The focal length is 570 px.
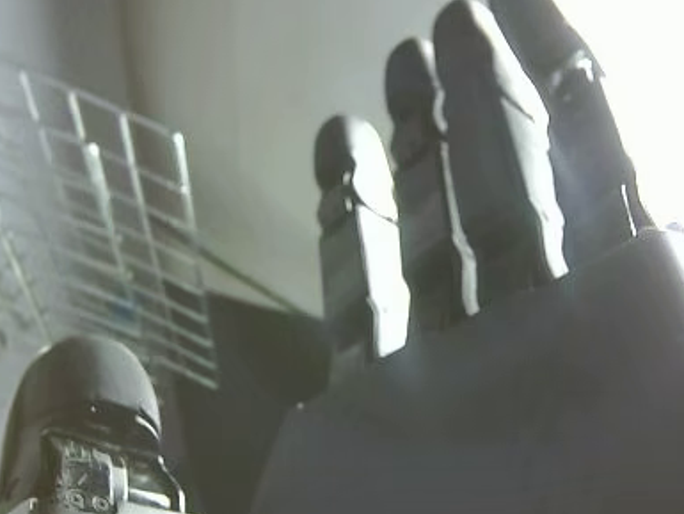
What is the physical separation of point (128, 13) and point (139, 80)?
5.8 cm

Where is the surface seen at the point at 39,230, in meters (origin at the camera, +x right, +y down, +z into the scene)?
(-0.208, -0.020, 0.435)

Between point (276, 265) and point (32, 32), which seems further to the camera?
point (276, 265)

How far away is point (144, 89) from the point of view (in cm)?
48.7

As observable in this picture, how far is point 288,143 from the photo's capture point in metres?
0.494

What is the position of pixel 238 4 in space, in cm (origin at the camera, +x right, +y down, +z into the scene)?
(-7.5, -18.5, 42.5)

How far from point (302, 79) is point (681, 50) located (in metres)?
0.277

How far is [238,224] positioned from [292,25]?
0.210 meters

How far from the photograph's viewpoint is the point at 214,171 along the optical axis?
53.4 cm

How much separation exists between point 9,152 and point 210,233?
222mm

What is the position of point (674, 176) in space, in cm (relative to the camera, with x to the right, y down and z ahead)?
(25.8, -6.2, 41.7)

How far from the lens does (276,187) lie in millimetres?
528

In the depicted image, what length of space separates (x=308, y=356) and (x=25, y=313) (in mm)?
276

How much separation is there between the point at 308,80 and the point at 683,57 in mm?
274

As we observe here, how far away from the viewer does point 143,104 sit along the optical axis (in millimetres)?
495

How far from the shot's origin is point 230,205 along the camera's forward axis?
1.824 ft

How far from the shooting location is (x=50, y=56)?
0.387 metres

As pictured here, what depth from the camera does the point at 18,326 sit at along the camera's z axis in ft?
1.516

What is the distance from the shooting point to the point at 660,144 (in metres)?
0.404
